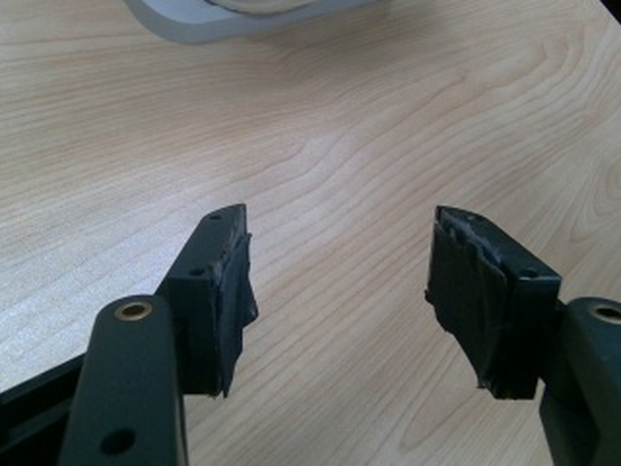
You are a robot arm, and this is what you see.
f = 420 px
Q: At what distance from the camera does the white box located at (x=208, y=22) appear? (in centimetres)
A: 19.8
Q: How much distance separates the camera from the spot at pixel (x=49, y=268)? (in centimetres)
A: 13.6
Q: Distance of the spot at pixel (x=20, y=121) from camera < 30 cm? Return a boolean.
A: True
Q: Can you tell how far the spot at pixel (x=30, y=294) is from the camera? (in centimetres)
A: 13.1
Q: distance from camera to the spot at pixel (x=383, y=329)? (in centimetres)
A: 18.3
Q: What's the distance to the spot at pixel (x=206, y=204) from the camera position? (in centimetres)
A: 17.0
